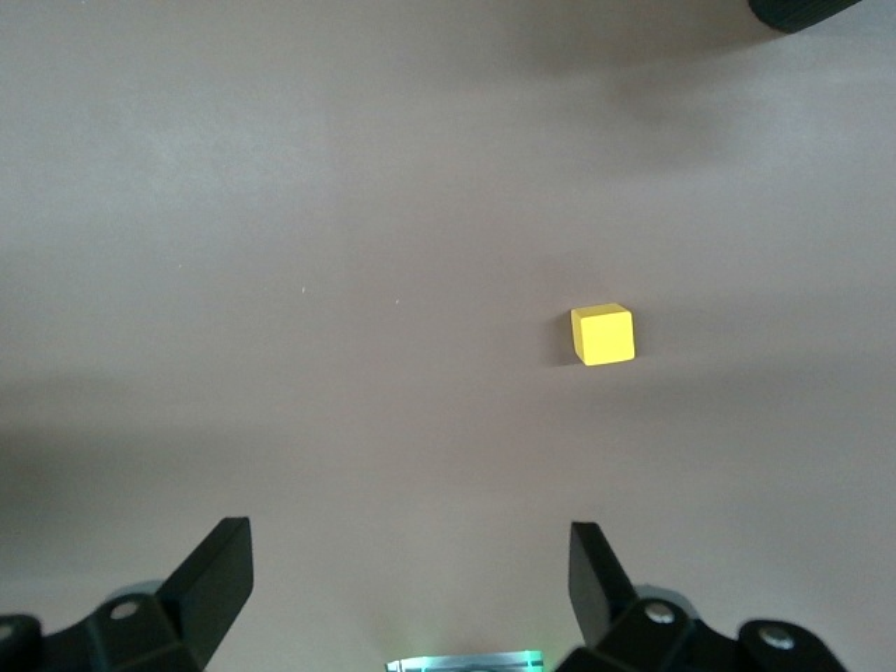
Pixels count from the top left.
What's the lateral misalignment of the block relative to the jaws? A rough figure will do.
right by 6 in
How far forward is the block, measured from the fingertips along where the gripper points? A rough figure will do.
~14 in
